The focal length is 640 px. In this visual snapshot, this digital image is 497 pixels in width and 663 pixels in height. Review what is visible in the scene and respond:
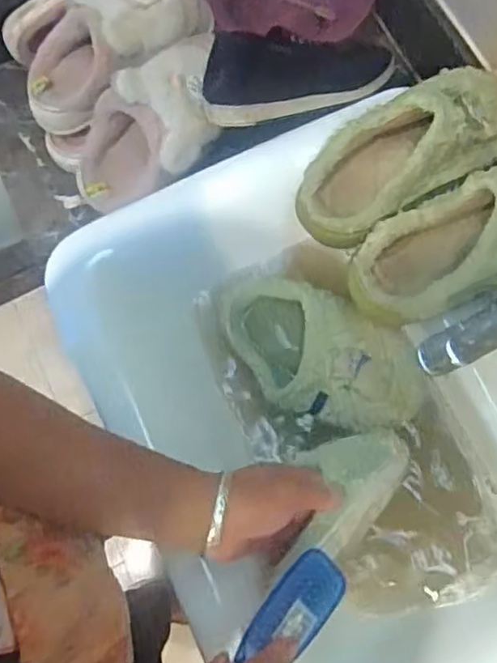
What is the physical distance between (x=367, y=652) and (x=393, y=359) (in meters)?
0.259

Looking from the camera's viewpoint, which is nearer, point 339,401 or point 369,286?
point 369,286

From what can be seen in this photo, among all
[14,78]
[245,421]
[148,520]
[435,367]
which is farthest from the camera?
[14,78]

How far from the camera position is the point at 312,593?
0.444 meters

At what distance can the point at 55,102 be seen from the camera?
26.11 inches

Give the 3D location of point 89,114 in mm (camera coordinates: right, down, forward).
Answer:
(-168, -230, 672)

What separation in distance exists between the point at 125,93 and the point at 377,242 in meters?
0.275

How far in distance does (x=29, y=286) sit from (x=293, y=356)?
838 millimetres

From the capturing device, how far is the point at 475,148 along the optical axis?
56.7 cm

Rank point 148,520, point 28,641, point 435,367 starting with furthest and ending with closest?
point 435,367 > point 148,520 > point 28,641

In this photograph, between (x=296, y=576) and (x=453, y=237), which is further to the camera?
(x=453, y=237)

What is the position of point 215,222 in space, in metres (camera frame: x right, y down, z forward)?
(-0.033, -0.109, 0.634)

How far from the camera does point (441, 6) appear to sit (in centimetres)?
65.4

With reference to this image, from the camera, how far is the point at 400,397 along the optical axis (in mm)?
618

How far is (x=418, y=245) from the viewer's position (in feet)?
1.870

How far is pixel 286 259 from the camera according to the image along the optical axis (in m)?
0.651

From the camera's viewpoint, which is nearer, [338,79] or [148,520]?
[148,520]

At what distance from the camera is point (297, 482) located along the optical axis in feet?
1.576

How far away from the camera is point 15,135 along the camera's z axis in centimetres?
72.7

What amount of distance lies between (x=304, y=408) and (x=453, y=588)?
0.203m

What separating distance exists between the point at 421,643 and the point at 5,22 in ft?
2.448

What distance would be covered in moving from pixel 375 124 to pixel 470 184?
100mm

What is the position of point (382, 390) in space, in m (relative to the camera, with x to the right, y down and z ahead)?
(0.130, 0.057, 0.620)
